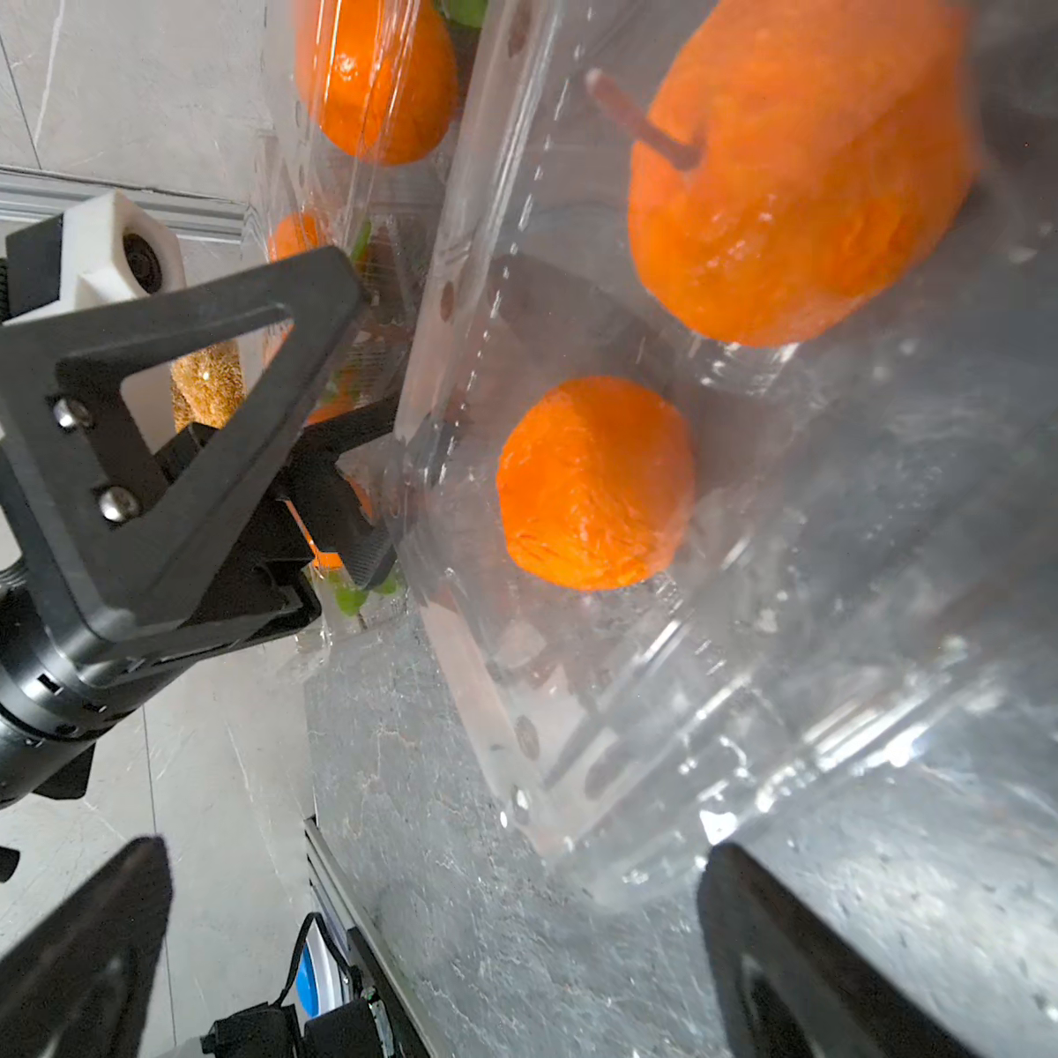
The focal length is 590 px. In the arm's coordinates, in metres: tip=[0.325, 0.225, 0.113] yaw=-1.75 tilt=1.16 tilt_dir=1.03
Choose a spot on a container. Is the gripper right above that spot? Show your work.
Container: at (1004, 479)
Going straight down, the gripper lands at: (842, 740)
Offset right in the image ≈ 0.024 m
Offset up in the image ≈ 0.058 m
Image right, in the arm's axes = (cos(yaw), sin(yaw)) = (cos(-1.75), sin(-1.75)) = (-0.178, -0.984)
Image up, in the arm's axes = (-sin(yaw), cos(yaw)) = (0.984, -0.178)
Move = offset right * image right + offset up * image up = 0.024 * (-0.178, -0.984) + 0.058 * (0.984, -0.178) = (0.053, -0.034) m
Target = tip + move = (0.325, 0.225) + (0.053, -0.034) = (0.378, 0.191) m
Distance to move = sqrt(0.053^2 + (-0.034)^2) = 0.063 m
Lined up (within 0.02 m)? 0.063 >= 0.02, so no
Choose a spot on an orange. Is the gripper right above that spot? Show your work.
Orange: at (599, 468)
Going straight down, the gripper lands at: (842, 740)
Offset right in the image ≈ -0.040 m
Offset up in the image ≈ 0.058 m
Image right, in the arm's axes = (cos(yaw), sin(yaw)) = (cos(-1.75), sin(-1.75)) = (-0.178, -0.984)
Image up, in the arm's axes = (-sin(yaw), cos(yaw)) = (0.984, -0.178)
Move = offset right * image right + offset up * image up = -0.040 * (-0.178, -0.984) + 0.058 * (0.984, -0.178) = (0.064, 0.029) m
Target = tip + move = (0.325, 0.225) + (0.064, 0.029) = (0.389, 0.254) m
Distance to move = sqrt(0.064^2 + 0.029^2) = 0.070 m
Lined up (within 0.02 m)? 0.070 >= 0.02, so no
